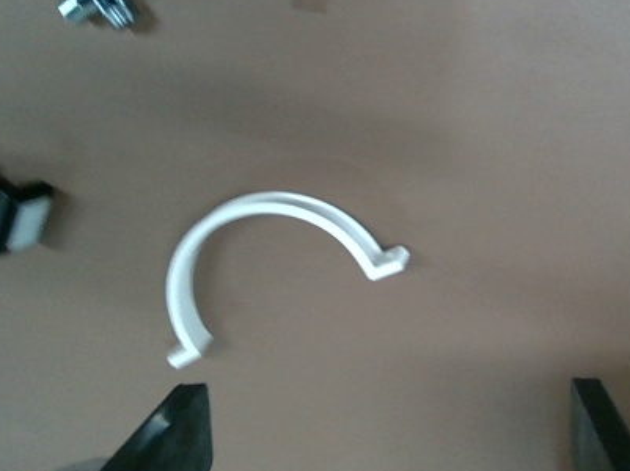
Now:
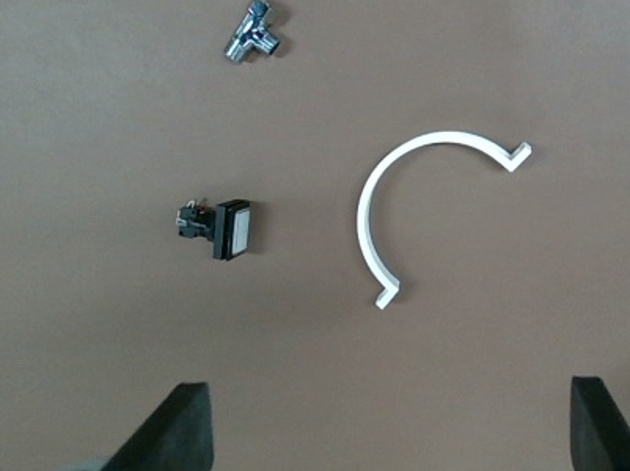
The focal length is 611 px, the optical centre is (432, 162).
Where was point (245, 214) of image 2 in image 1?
[40, 205]
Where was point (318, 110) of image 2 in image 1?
[166, 115]
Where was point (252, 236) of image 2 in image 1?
[46, 226]
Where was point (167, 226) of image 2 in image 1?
out of view
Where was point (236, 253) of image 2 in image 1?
[15, 244]
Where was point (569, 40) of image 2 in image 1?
[501, 149]
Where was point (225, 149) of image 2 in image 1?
[37, 118]
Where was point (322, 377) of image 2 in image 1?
[93, 399]
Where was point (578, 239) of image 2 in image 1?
[426, 363]
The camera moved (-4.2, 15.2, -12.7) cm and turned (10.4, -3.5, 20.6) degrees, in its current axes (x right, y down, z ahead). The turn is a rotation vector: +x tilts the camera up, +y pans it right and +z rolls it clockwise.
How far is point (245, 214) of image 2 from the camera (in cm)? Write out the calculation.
In image 1: (40, 205)
Lens distortion: small
Without the rotation = (40, 205) rotated by (-10.4, 3.5, -20.6) degrees = (132, 446)
Parallax in y = 446 - 214 = 232 px
Pixels from centre = 446 - 162 = 284 px
Depth = (focal length · move down - pixels from centre · move ahead) / parallax = (611 · 15.2 - 284 · (-12.7)) / 232 = (9287.2 - (-3606.8)) / 232 = 12894 / 232 = 55.6 cm
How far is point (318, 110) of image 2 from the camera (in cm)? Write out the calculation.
In image 1: (166, 115)
Lens distortion: small
Without the rotation = (166, 115) rotated by (-10.4, 3.5, -20.6) degrees = (225, 313)
Parallax in y = 313 - 110 = 203 px
Pixels from centre = 313 - 162 = 151 px
Depth = (focal length · move down - pixels from centre · move ahead) / parallax = (611 · 15.2 - 151 · (-12.7)) / 203 = (9287.2 - (-1917.7)) / 203 = 11204.9 / 203 = 55.2 cm
